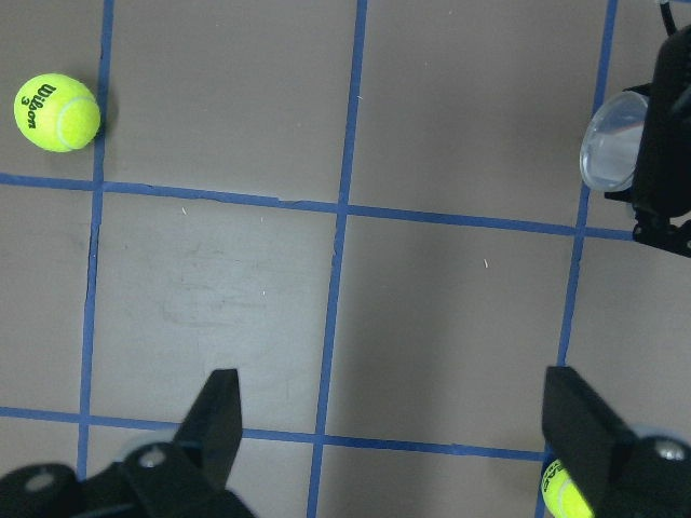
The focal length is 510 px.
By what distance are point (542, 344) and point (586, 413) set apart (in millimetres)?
427

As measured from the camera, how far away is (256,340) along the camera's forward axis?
0.51 meters

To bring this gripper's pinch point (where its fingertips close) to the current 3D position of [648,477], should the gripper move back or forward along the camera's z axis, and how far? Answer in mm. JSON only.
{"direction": "back", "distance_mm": 68}

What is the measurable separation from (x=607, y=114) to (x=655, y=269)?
20.3 cm

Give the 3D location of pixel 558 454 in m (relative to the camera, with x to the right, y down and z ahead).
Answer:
(0.054, 0.053, 0.134)

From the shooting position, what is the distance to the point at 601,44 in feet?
1.61

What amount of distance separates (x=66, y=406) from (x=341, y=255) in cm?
31.8

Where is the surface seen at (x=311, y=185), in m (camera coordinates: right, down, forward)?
(-0.042, -0.070, 0.495)

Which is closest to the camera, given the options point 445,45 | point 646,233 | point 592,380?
point 646,233

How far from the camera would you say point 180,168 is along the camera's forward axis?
49.0 cm

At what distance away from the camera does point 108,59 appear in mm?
479

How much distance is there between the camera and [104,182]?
0.49m

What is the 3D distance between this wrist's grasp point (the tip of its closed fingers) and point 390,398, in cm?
37.4

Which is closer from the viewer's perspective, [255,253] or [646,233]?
[646,233]

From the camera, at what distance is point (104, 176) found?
19.25 inches

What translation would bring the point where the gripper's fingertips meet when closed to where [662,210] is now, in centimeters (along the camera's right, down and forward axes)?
(14.1, -6.1, 8.9)

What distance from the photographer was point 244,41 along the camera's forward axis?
0.48m

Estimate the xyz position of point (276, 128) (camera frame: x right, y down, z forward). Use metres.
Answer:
(-0.075, -0.124, 0.489)

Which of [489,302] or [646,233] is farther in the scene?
[489,302]

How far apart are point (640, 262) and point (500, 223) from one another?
0.15 m

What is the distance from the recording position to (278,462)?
0.52m

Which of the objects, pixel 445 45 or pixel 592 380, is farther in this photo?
pixel 592 380

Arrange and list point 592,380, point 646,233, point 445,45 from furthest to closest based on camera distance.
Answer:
point 592,380, point 445,45, point 646,233

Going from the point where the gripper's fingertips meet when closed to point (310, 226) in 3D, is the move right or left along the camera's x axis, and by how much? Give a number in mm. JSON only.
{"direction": "left", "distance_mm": 55}

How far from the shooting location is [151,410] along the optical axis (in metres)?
0.51

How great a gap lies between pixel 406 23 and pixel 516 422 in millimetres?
415

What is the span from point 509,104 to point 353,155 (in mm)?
160
